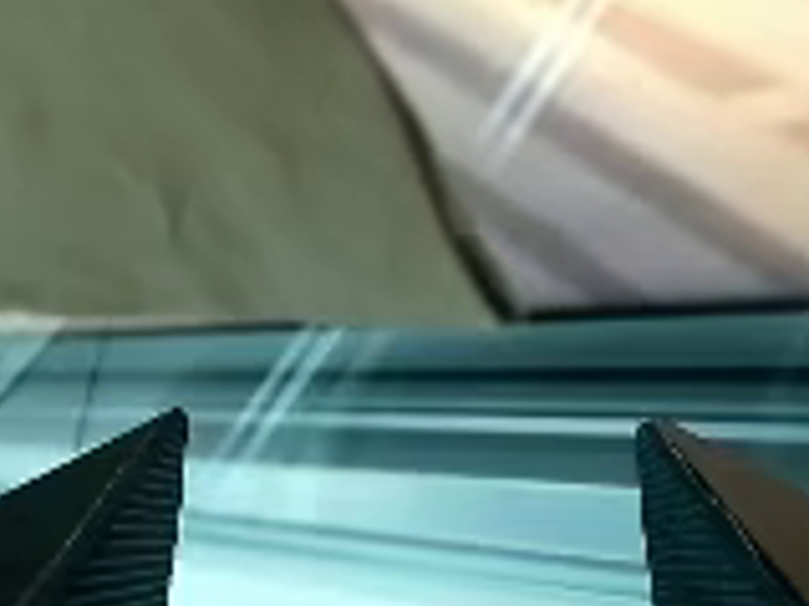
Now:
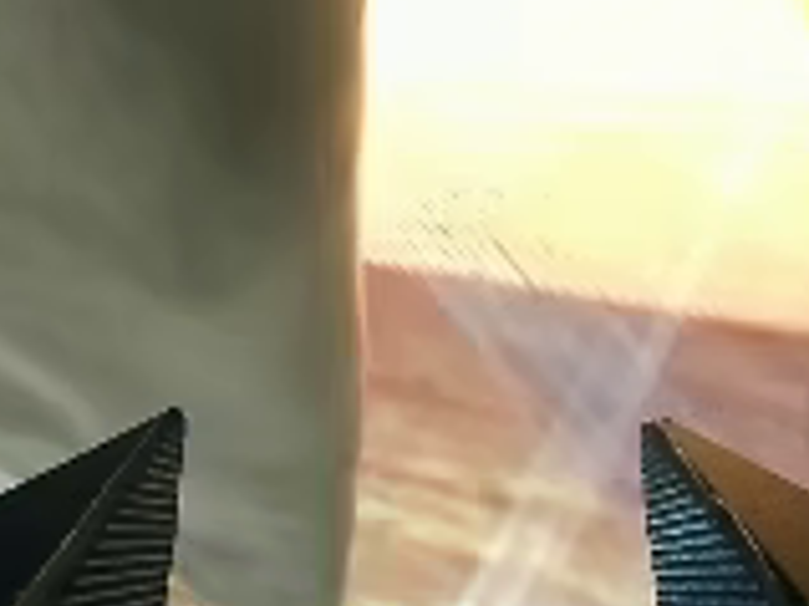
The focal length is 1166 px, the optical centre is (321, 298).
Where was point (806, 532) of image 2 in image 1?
on the gripper
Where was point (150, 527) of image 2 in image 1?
on the gripper
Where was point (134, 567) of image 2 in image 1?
on the gripper
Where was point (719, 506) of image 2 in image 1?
on the gripper
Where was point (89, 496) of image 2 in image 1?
on the gripper
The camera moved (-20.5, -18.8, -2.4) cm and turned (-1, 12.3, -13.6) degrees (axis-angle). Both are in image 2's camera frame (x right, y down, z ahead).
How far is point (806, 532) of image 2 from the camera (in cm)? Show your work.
Same point in image 1: it moves with the camera, so can't triangulate
Depth: about 13.1 cm
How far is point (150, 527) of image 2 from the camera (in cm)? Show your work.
Same point in image 1: it moves with the camera, so can't triangulate
Depth: about 15.8 cm
